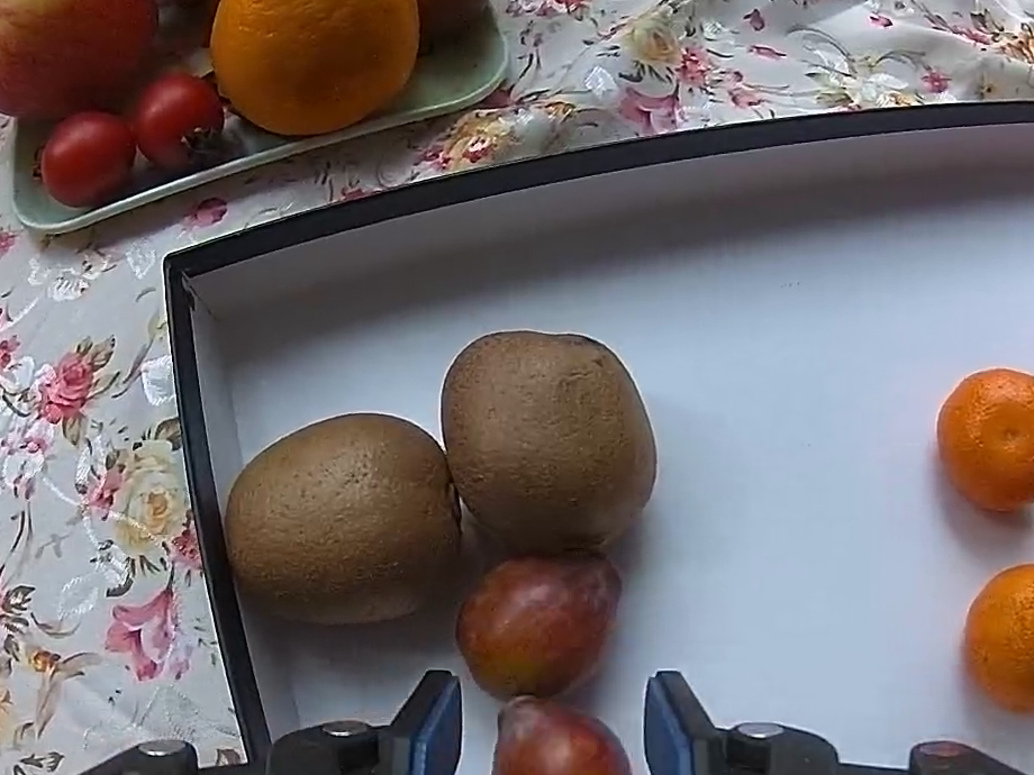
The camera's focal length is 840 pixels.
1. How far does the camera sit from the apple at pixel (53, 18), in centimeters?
20.2
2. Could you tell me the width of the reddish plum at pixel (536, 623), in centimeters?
3.7
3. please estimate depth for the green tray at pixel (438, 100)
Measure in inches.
10.5
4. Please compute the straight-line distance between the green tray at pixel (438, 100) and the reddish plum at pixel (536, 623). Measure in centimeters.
18.6
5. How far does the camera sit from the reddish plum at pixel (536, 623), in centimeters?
19.4
